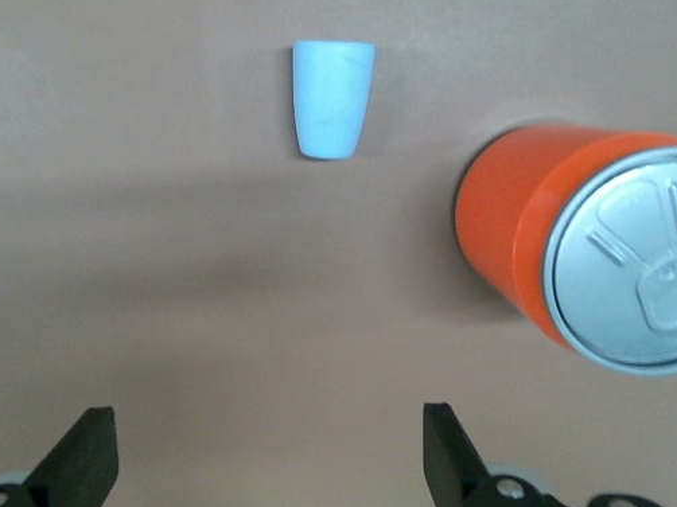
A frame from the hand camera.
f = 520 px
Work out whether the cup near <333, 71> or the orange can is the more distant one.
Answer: The cup
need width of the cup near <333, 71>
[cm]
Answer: ~6.9 cm
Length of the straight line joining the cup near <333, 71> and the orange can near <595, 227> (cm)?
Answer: ~24.9 cm
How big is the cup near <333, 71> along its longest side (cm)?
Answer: ~10.9 cm
